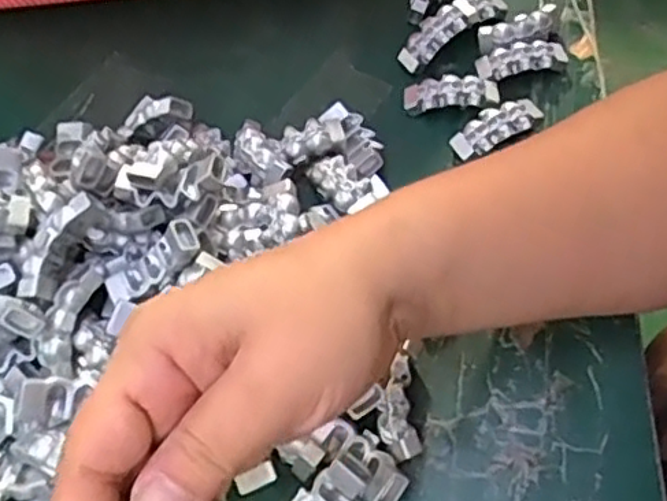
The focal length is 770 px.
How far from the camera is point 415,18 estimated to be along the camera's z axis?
0.42m

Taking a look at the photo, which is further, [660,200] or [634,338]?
[634,338]

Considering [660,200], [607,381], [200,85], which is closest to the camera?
[660,200]

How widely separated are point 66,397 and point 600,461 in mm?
206

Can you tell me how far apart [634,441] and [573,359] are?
4.0cm

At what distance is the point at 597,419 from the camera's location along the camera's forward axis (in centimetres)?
31.0

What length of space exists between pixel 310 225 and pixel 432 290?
95mm

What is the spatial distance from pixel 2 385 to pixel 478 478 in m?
0.20

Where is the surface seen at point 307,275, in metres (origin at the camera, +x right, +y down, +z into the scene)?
(-0.007, 0.007, 0.240)

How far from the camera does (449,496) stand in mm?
306

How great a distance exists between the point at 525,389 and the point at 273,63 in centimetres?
22.6

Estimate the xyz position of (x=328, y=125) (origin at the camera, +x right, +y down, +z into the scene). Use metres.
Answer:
(-0.002, -0.062, 0.380)

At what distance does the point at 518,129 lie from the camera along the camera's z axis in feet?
1.21

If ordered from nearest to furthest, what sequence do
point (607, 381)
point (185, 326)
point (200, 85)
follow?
1. point (185, 326)
2. point (607, 381)
3. point (200, 85)

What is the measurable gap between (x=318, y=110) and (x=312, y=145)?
0.118ft

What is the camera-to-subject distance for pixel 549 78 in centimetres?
39.2

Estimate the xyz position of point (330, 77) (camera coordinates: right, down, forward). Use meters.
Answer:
(-0.001, -0.096, 0.419)

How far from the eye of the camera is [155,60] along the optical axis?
1.446ft

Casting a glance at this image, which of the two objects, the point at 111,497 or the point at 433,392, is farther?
the point at 433,392

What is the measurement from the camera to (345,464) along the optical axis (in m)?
0.30

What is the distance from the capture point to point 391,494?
29.7 centimetres

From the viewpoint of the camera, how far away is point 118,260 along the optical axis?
1.169 ft

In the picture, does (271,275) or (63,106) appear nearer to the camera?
(271,275)
